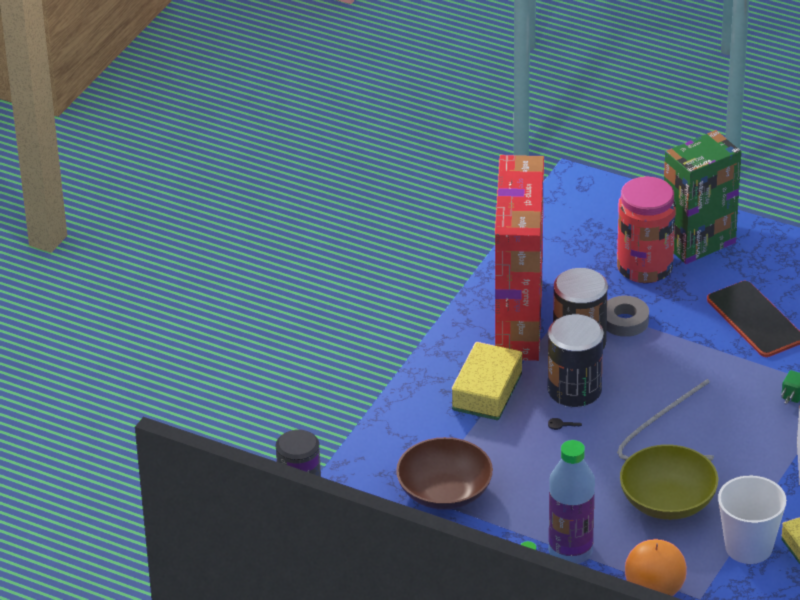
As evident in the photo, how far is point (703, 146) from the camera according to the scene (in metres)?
4.57

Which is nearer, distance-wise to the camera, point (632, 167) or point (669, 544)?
point (669, 544)

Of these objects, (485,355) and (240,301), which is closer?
(485,355)

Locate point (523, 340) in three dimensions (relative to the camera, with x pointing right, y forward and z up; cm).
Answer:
(17.0, 445.1, -5.6)

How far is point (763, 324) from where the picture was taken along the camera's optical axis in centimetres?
451.2

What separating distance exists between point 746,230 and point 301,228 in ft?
4.16

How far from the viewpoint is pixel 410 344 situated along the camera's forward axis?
216.90 inches

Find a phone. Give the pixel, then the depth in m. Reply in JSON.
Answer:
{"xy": [755, 318], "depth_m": 4.522}

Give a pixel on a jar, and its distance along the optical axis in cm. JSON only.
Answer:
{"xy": [646, 230], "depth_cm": 452.9}

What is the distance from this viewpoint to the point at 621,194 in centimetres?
453.7

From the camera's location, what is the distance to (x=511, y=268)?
14.338 ft

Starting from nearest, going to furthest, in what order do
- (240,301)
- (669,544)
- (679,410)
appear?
(669,544)
(679,410)
(240,301)

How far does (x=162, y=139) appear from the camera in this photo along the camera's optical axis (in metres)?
5.97

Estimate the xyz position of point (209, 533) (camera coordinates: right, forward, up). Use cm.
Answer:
(-22.5, 382.9, -27.6)

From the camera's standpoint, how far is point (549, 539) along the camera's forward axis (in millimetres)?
4169

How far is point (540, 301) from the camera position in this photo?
448.4cm

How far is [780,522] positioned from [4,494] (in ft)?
5.17

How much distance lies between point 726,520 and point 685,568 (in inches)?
3.36

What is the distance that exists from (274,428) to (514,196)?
3.551ft
